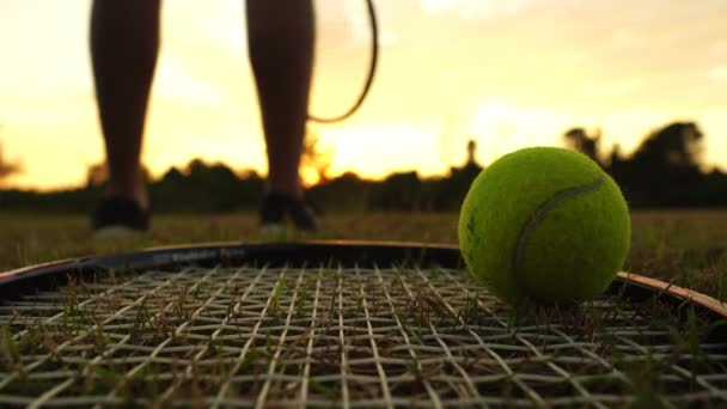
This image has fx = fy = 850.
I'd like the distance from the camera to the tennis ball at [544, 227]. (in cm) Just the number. 32.6
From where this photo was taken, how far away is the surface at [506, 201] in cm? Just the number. 33.4
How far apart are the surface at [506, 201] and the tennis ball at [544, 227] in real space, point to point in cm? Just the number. 1.9
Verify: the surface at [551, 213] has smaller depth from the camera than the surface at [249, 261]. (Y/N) Y.
